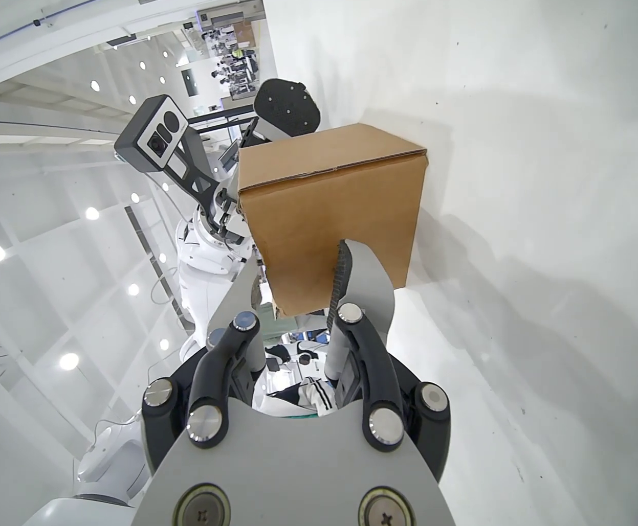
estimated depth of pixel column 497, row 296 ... 3.4 in
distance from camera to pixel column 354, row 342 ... 3.1 in
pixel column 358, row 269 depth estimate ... 3.9 in
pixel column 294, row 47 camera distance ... 10.7 in
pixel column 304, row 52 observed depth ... 9.6 in
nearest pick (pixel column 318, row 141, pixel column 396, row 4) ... pixel column 396, row 4
